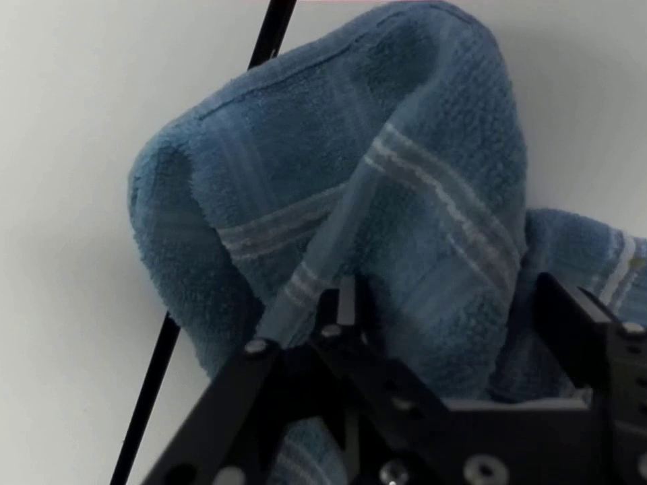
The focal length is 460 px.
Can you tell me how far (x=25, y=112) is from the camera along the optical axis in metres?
0.185

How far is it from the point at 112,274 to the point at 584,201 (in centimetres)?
20.0

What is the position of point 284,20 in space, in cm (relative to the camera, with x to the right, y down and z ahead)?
(-1.4, -8.2, 17.3)

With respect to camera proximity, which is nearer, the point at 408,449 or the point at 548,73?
the point at 408,449

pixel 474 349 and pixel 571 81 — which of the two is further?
pixel 571 81

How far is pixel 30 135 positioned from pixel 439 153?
0.157 metres

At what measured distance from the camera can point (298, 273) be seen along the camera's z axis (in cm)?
16.6

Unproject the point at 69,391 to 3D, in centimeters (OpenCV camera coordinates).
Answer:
(-11.4, 6.7, 21.7)

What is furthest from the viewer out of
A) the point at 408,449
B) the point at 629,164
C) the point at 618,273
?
the point at 629,164

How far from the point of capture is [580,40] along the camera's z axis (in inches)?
6.62

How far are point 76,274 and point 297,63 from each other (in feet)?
0.418

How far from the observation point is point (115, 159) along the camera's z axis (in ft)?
0.618

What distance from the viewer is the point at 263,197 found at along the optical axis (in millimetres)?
166

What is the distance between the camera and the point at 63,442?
22.5 centimetres

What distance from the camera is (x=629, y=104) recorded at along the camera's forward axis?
6.83 inches

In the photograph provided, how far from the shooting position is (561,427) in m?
0.081

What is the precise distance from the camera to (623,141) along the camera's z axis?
17.7 cm

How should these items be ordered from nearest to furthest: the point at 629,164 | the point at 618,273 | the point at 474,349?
the point at 474,349 < the point at 618,273 < the point at 629,164

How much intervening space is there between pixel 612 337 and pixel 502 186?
0.051 m

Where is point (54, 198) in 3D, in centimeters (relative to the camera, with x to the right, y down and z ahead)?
(-10.7, -1.8, 19.4)

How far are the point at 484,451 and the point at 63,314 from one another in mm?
192

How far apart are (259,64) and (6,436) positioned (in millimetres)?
204

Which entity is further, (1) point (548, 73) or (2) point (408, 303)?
(1) point (548, 73)
